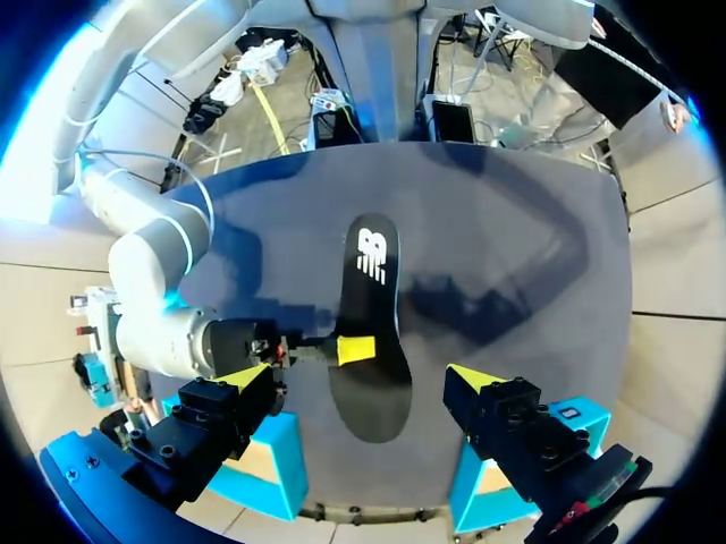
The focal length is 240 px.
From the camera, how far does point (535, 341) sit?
1.393ft

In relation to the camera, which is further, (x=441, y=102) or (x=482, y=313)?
(x=441, y=102)

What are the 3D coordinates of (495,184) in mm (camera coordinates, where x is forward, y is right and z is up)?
(456, 306, 213)

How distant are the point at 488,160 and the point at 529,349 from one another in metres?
0.447

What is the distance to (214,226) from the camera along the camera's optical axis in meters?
0.559

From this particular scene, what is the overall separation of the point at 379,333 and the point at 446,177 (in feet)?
1.319

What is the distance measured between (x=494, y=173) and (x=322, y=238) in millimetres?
423

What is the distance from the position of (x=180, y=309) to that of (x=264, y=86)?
2.217 m

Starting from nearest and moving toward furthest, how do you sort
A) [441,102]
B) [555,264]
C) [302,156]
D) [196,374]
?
[196,374] → [555,264] → [302,156] → [441,102]

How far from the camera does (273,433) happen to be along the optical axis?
40.1 centimetres

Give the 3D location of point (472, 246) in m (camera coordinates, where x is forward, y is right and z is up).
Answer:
(0.460, 0.233, 0.065)

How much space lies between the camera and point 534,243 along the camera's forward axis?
0.436 metres

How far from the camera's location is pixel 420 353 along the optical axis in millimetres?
466

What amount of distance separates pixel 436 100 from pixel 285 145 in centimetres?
101.2

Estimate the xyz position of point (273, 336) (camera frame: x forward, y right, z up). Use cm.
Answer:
(22.9, -8.9, -6.0)

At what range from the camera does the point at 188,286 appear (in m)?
0.565

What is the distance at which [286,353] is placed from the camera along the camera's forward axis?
223mm

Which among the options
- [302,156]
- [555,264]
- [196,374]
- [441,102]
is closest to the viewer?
[196,374]

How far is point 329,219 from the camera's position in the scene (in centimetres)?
50.8

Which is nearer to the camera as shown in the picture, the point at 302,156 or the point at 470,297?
the point at 470,297

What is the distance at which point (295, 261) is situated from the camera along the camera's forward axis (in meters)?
0.515

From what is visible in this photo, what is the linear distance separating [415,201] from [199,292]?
1.989 feet

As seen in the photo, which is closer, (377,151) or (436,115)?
(377,151)
